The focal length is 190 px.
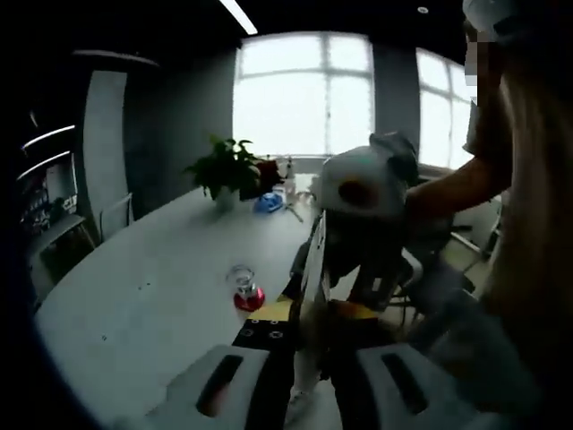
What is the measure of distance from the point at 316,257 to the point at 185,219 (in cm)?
89.6

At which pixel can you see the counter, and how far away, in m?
(152, 296), 0.334 m

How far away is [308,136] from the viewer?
2.123 meters

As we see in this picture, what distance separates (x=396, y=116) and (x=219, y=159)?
203.0cm

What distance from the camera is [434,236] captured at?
107.1 centimetres

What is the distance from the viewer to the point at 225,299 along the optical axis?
371mm

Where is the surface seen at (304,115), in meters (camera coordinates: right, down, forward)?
(-0.004, -1.249, 2.015)

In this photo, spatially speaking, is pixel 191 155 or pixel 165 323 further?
pixel 191 155

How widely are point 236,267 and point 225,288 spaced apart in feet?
0.289

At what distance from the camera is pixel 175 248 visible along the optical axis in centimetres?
55.1

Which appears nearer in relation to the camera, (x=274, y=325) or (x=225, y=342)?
(x=274, y=325)

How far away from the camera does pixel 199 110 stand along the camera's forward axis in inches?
75.96

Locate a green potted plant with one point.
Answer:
(228, 169)

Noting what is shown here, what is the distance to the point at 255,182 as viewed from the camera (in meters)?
0.921

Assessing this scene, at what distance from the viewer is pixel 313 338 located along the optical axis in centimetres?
9.0

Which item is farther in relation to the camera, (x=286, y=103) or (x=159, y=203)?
(x=159, y=203)

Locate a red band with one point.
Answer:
(249, 301)

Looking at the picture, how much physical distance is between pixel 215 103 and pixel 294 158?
1318mm

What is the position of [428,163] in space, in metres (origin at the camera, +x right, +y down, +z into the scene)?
(1.627, -0.744, 2.036)

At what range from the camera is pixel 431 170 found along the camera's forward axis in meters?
2.059
